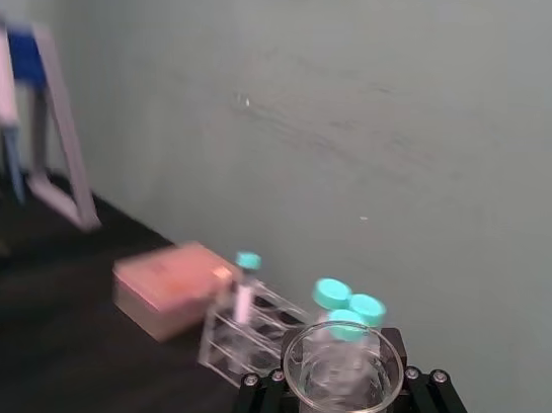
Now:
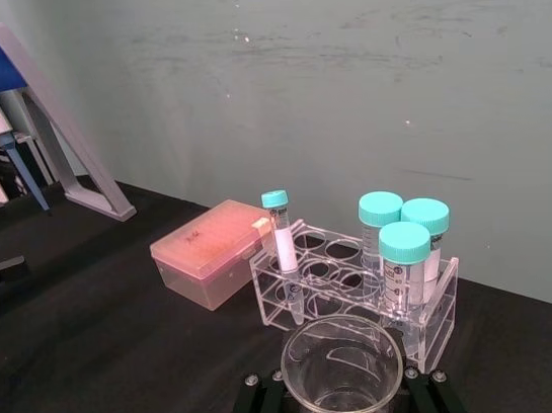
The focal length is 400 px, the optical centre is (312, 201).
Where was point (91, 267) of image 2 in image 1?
[45, 267]
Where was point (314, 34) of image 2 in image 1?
[307, 121]
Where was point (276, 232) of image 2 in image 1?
[240, 287]
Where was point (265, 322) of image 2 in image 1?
[204, 362]
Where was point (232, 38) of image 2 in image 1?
[235, 97]
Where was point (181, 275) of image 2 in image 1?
[139, 301]
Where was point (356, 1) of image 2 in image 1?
[349, 109]
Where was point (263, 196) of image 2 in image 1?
[241, 255]
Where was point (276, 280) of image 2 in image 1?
[228, 329]
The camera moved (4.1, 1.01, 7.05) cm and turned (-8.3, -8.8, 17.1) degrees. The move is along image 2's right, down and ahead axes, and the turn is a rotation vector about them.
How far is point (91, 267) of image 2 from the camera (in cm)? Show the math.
In image 1: (45, 267)
Lens distortion: small
Corrected for the turn = (45, 267) rotated by (8.3, 8.8, -17.1) degrees = (150, 265)
Shift in x = 150 - 91 = 59 px
Pixels from centre = 150 - 312 = -162 px
Depth = (focal length * move right - pixels from centre * move ahead) / shift = (400 * 4.1 - (-162) * 7.05) / 59 = (1640 - (-1142.1)) / 59 = 2782.1 / 59 = 47.2 cm
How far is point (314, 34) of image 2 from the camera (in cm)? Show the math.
In image 1: (307, 121)
Lens distortion: small
Corrected for the turn = (307, 121) rotated by (8.3, 8.8, -17.1) degrees = (336, 55)
Shift in x = 336 - 314 = 22 px
Pixels from centre = 336 - 312 = 24 px
Depth = (focal length * move right - pixels from centre * move ahead) / shift = (400 * 4.1 - 24 * 7.05) / 22 = (1640 - 169.2) / 22 = 1470.8 / 22 = 66.9 cm
